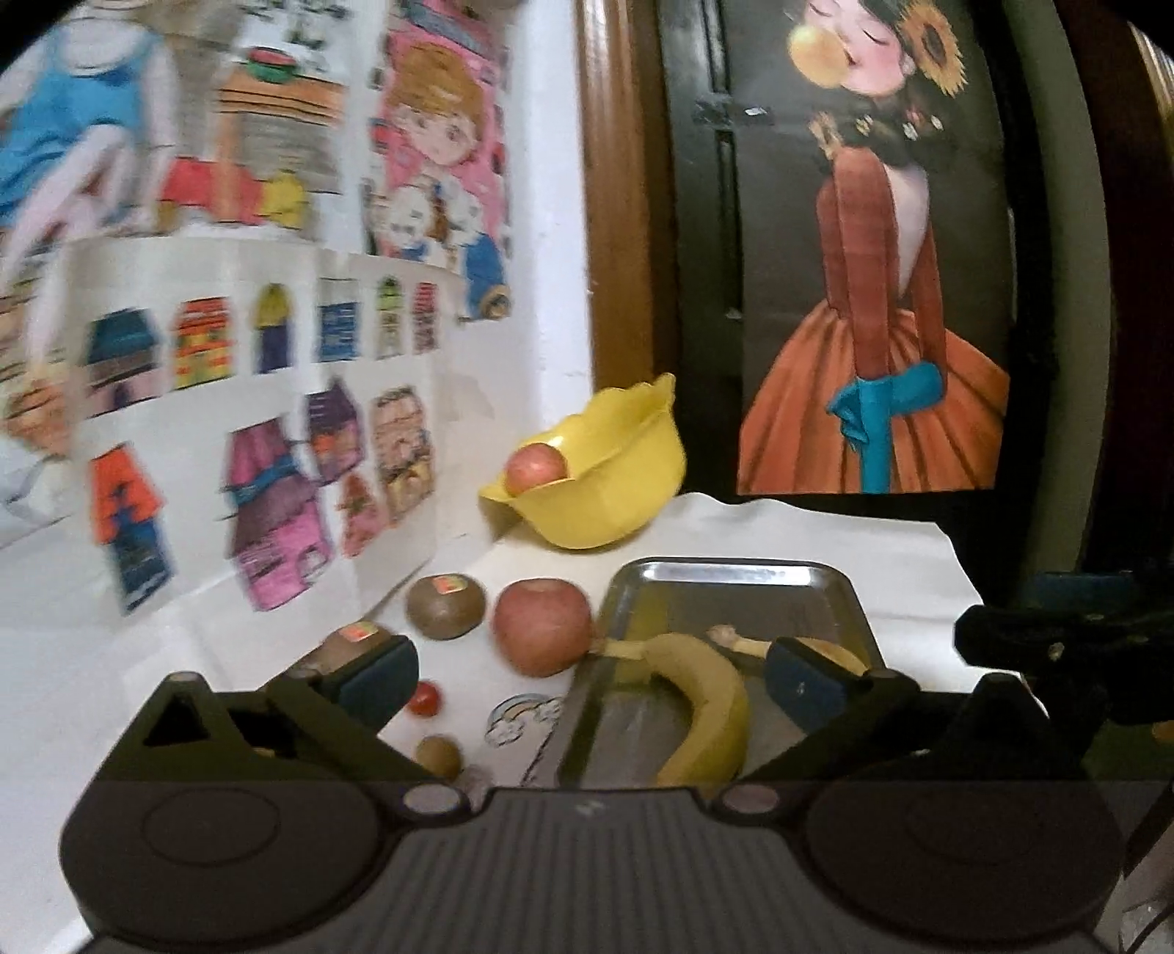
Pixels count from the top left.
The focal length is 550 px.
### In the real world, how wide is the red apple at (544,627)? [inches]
2.6

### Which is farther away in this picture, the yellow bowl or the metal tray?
yellow bowl

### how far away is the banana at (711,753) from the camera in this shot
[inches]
9.8

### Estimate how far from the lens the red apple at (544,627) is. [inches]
13.3

